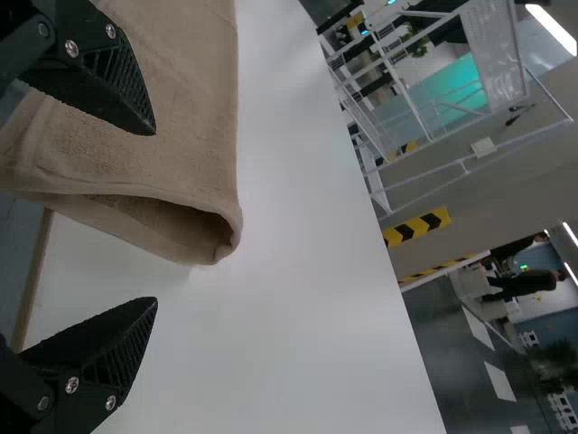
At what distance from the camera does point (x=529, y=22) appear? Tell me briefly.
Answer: Point (x=529, y=22) sits about 312 centimetres away.
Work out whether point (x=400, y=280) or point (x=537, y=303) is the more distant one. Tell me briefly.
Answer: The more distant is point (x=537, y=303).
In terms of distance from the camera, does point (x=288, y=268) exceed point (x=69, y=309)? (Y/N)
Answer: Y
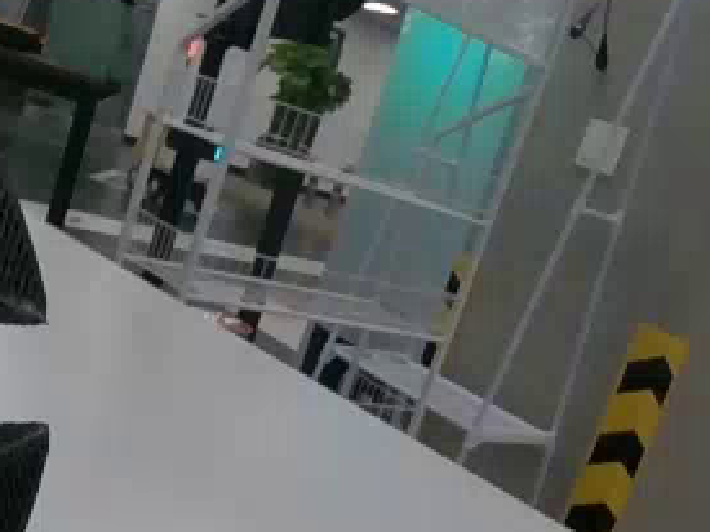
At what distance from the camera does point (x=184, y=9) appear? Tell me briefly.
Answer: Point (x=184, y=9) sits about 704 centimetres away.
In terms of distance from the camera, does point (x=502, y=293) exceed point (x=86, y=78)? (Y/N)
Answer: Y
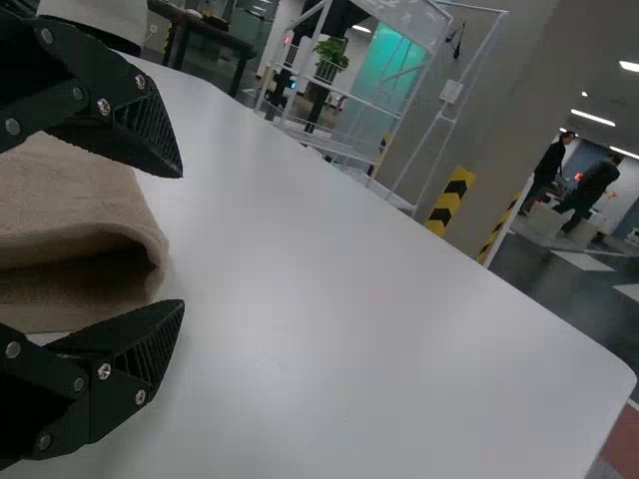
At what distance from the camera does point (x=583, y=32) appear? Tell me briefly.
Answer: Point (x=583, y=32) sits about 216 centimetres away.
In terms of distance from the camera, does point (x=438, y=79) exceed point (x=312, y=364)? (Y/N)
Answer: Y
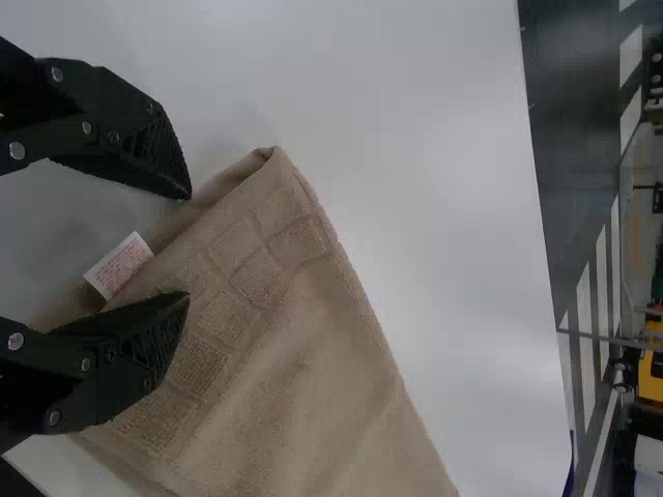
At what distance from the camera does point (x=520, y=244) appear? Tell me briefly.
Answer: Point (x=520, y=244) sits about 55 centimetres away.
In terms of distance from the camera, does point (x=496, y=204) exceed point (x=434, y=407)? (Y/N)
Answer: Y
